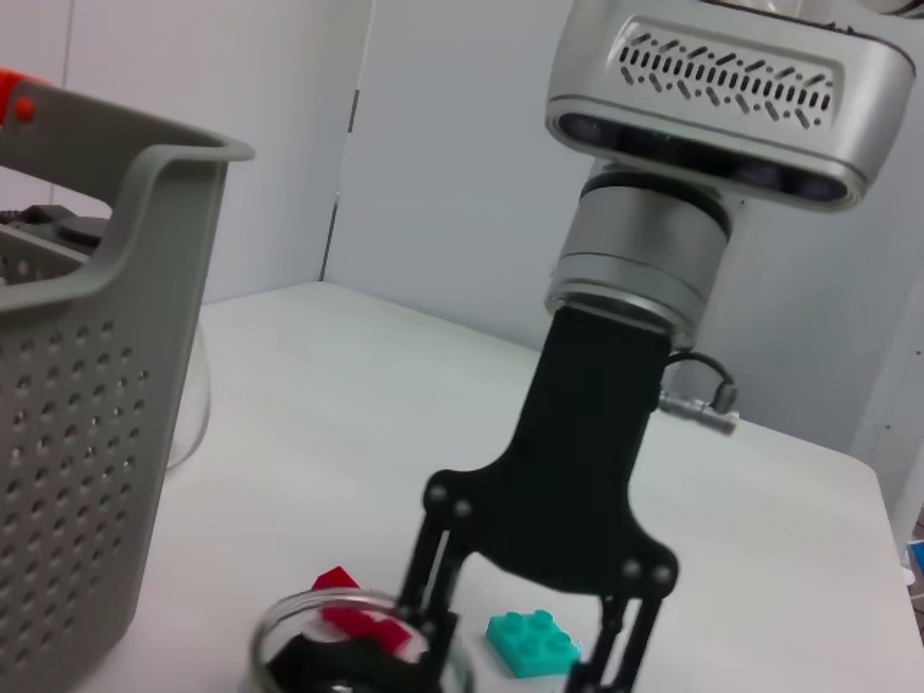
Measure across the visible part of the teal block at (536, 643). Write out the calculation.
Actual size ≈ 3.5 cm
Edge pixels: (495, 647), (571, 640)
Apparent size = √((571 - 495)² + (647 - 640)²) = 76 px
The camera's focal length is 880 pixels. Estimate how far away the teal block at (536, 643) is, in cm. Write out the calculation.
Depth = focal length · actual size / apparent size = 880 · 3.5 / 76 = 40.5 cm
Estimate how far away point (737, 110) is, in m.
0.228
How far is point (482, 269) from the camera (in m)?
0.932
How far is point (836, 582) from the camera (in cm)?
55.3
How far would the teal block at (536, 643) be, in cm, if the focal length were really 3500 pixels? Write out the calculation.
Depth = focal length · actual size / apparent size = 3500 · 3.5 / 76 = 161.2 cm
